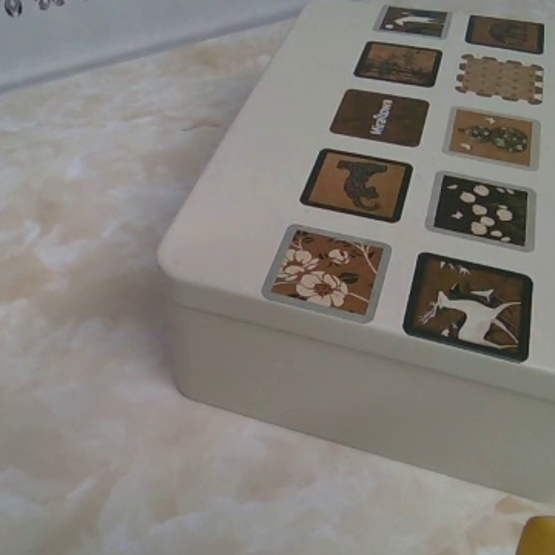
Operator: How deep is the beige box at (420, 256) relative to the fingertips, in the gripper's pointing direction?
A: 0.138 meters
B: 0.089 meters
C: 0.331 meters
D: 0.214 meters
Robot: A
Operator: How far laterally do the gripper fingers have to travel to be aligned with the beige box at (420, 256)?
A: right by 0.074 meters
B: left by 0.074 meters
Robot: A
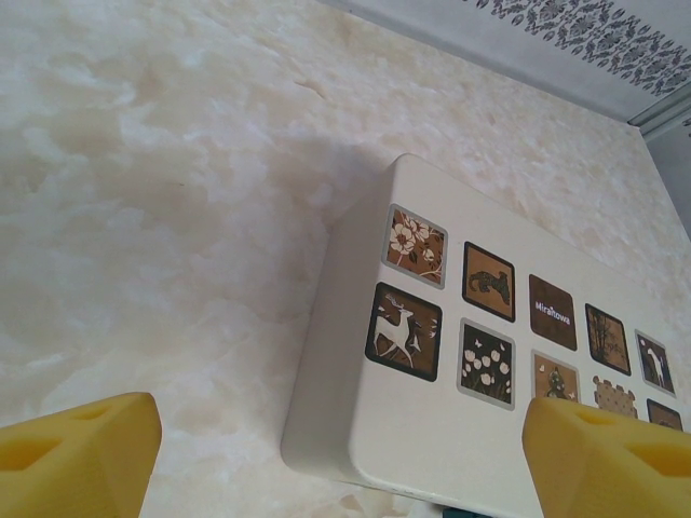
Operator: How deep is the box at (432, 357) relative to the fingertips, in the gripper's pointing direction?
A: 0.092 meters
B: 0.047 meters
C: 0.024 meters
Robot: A
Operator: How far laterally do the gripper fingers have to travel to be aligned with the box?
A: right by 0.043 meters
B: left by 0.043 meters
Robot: A
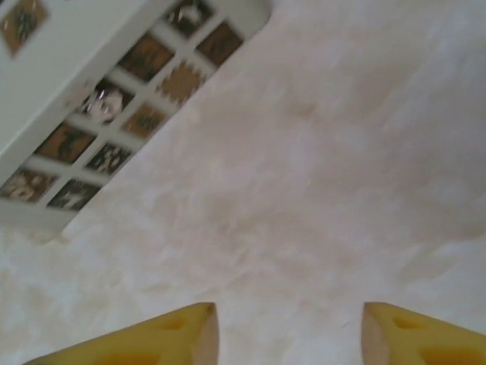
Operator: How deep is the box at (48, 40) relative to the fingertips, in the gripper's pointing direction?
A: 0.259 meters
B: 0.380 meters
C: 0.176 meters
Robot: C
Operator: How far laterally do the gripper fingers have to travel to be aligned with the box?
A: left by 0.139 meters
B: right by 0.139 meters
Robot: A
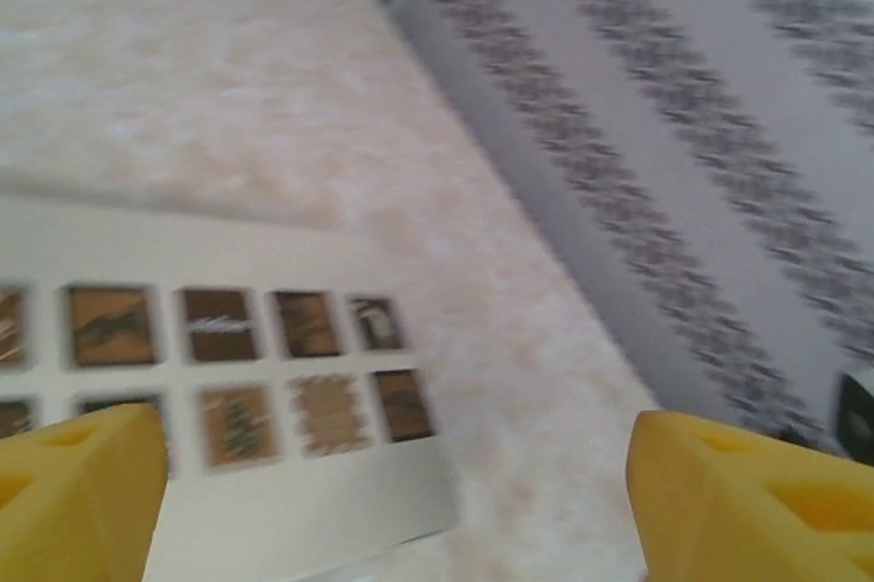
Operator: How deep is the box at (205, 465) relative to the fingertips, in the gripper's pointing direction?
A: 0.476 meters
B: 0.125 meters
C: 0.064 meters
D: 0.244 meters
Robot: B
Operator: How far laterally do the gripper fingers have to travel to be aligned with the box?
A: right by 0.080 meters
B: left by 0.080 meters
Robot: B
